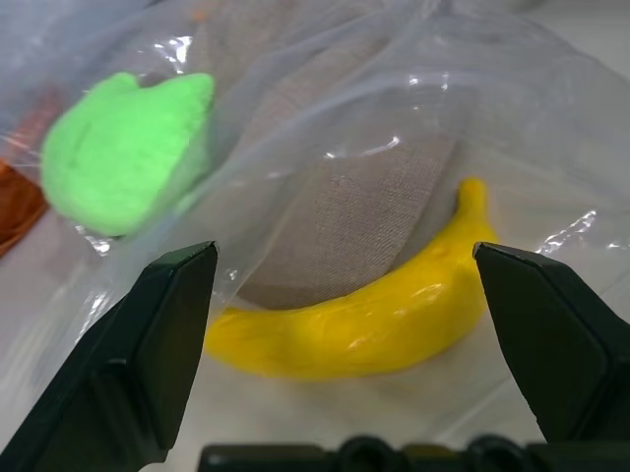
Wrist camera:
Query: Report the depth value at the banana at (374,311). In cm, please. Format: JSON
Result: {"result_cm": 12.5}
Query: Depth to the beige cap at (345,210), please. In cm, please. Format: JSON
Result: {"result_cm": 15.3}
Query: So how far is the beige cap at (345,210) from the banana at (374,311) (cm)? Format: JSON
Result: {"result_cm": 4.5}
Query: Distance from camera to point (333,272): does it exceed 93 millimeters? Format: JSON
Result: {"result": true}
